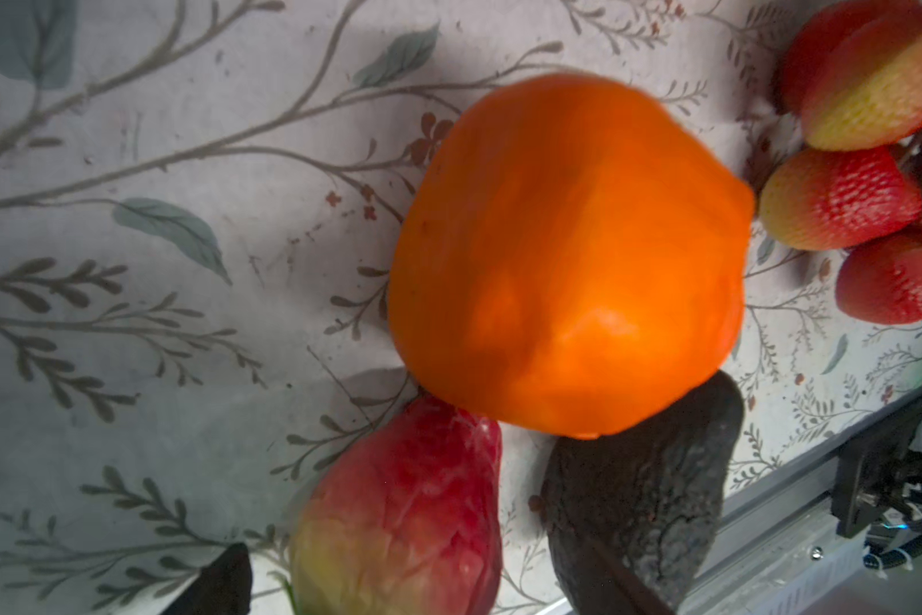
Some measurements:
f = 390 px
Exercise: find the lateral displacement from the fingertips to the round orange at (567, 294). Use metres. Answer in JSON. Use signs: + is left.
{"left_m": -0.024}
